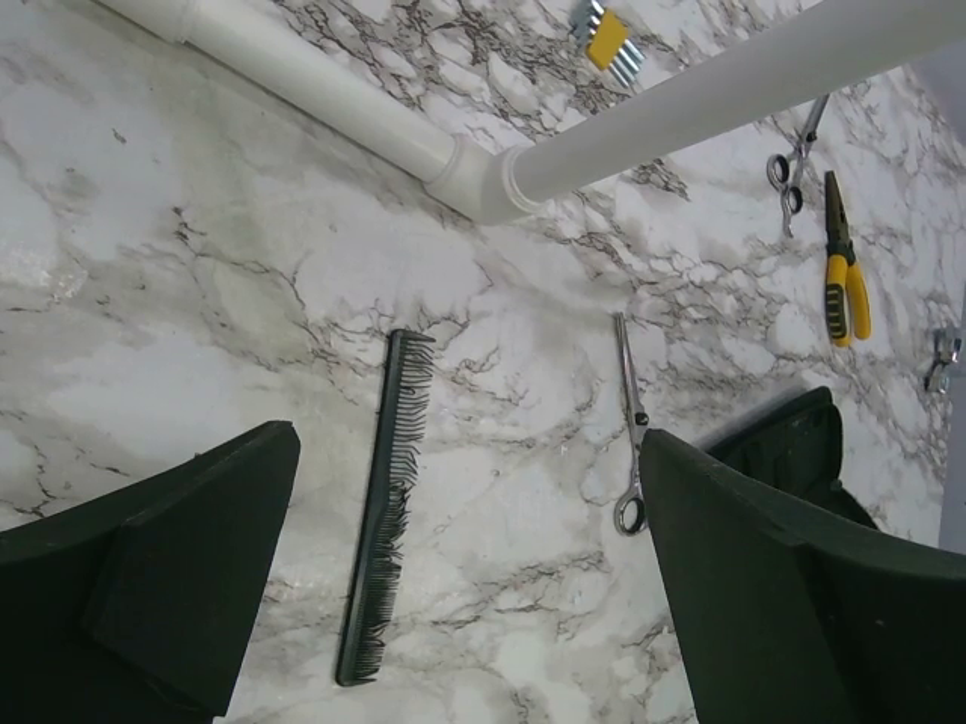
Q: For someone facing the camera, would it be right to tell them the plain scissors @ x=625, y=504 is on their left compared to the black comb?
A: yes
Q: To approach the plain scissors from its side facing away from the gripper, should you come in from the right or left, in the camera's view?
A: right
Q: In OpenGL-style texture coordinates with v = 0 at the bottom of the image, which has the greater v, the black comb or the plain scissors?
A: the black comb
